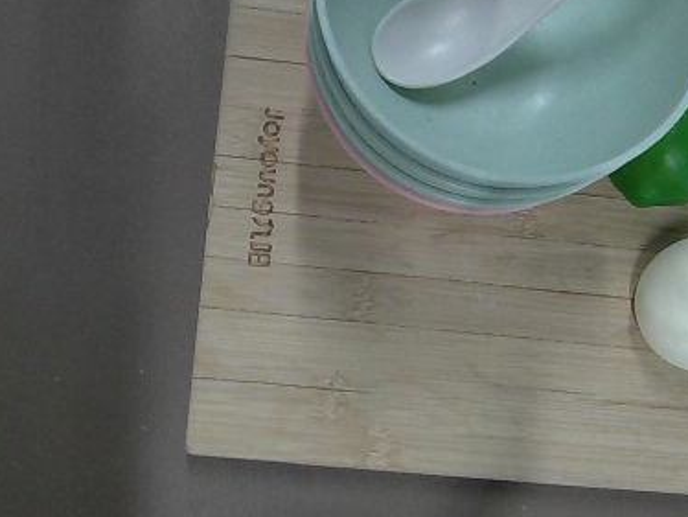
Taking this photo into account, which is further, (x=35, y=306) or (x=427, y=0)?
(x=35, y=306)

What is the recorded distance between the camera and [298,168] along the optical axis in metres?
0.37

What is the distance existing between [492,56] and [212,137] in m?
0.13

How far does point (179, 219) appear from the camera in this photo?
38.0 cm

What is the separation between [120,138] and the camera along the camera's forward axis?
37.9 centimetres

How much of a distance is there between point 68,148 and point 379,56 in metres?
0.15

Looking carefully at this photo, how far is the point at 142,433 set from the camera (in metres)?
0.38

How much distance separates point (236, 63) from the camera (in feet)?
1.22

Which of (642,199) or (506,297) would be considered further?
(506,297)

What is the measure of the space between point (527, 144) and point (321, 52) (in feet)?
0.28

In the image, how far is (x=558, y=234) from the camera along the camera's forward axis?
386 millimetres

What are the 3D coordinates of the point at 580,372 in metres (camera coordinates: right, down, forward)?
(0.106, 0.051, 0.385)

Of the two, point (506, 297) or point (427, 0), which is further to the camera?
point (506, 297)

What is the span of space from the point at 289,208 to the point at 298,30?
3.14 inches

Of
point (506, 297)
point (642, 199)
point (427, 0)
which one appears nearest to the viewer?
point (427, 0)

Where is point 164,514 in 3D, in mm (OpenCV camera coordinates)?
(-79, 113, 374)

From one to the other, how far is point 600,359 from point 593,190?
0.08 meters

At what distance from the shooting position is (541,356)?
15.10 inches

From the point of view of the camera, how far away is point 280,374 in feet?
1.22

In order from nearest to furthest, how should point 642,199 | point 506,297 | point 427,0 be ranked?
point 427,0 → point 642,199 → point 506,297

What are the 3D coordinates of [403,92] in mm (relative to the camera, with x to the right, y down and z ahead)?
(23, -63, 324)

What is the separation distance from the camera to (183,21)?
384mm

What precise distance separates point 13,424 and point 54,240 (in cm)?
8.2
